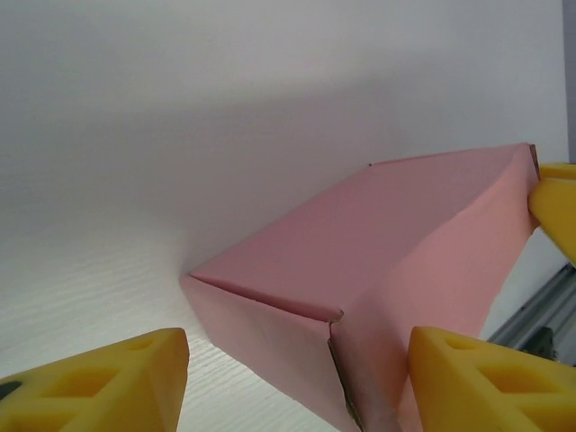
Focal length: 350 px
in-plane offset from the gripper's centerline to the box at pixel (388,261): right: 28mm, then up: 14mm
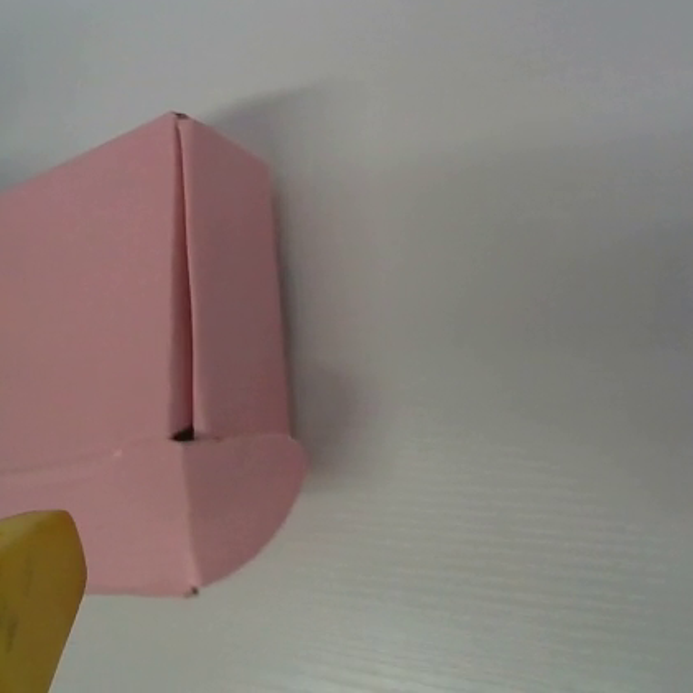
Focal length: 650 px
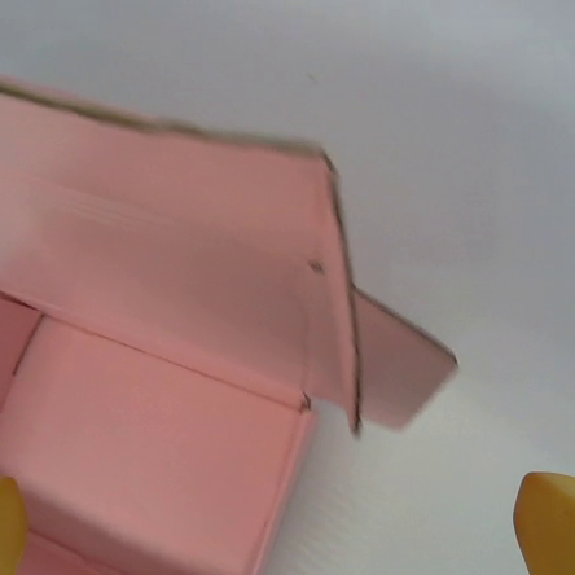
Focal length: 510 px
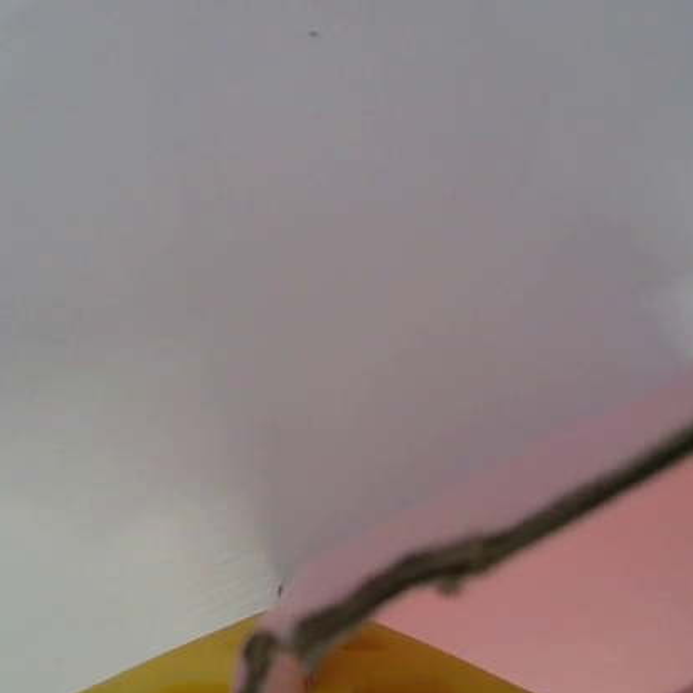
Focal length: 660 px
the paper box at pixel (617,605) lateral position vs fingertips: right: 102mm
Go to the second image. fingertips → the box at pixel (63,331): 131mm
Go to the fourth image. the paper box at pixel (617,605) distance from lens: 202mm
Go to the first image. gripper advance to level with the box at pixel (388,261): 20mm
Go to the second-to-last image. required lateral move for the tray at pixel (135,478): left
